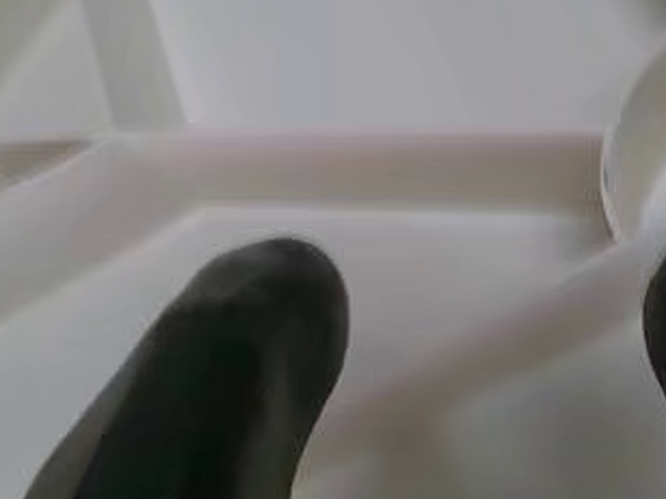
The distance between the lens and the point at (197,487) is 63 millimetres.
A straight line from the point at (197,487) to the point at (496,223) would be 82 millimetres long.
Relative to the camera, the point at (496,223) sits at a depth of 135 millimetres.
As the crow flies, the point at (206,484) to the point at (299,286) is 28 millimetres.
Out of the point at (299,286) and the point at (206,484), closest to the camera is the point at (206,484).
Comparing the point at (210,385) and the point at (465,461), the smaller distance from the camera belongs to the point at (210,385).
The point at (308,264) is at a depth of 92 millimetres.
